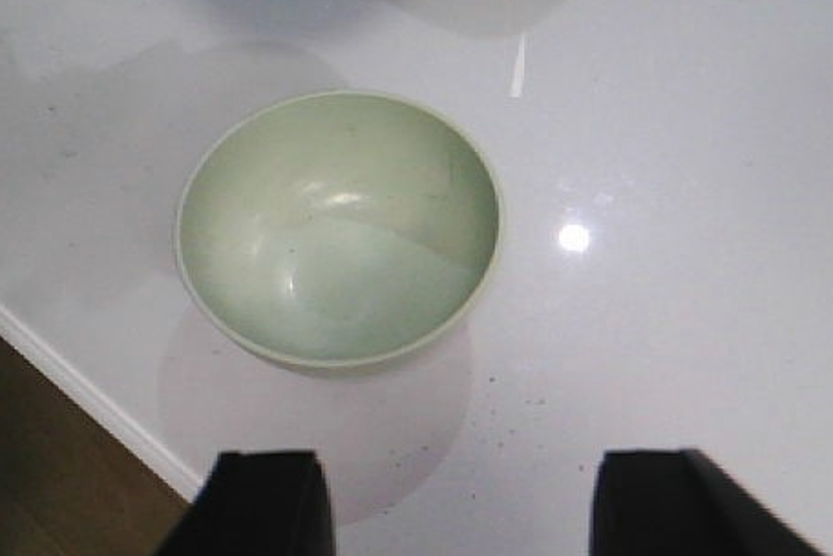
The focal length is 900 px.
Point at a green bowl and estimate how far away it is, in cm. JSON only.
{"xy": [338, 220], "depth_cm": 41.1}
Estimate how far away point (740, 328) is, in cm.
41.0
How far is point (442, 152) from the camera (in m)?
0.388
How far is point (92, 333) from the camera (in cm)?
40.3
